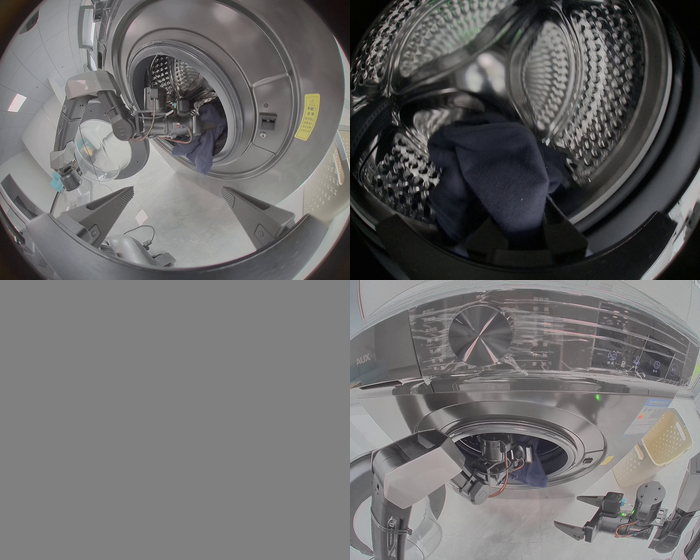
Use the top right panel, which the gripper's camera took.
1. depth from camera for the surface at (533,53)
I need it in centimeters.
15.9cm
